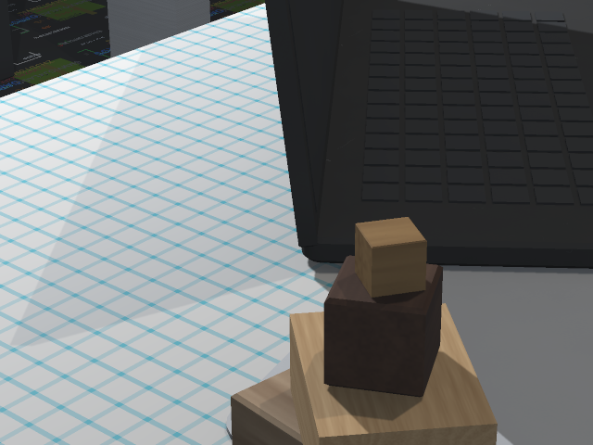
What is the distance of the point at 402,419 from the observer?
445 mm

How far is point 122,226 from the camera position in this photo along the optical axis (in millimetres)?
681

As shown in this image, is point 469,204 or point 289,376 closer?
point 289,376

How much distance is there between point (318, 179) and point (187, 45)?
261 millimetres

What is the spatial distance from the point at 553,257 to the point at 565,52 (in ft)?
0.762

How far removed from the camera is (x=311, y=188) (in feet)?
2.075

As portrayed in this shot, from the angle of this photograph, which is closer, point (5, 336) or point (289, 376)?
point (289, 376)

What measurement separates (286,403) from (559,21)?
446mm

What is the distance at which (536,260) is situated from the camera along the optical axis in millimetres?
634

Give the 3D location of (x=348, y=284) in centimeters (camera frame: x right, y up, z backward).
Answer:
(1.6, -1.8, -45.6)

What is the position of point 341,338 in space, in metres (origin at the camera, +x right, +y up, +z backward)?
(0.013, -0.034, -0.452)

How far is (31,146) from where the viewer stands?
2.505ft

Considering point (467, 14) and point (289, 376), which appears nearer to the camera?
point (289, 376)

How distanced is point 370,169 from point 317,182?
2.01 inches

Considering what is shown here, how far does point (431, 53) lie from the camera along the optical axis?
837mm

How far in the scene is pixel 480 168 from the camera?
70.0 cm

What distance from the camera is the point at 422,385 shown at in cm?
45.2
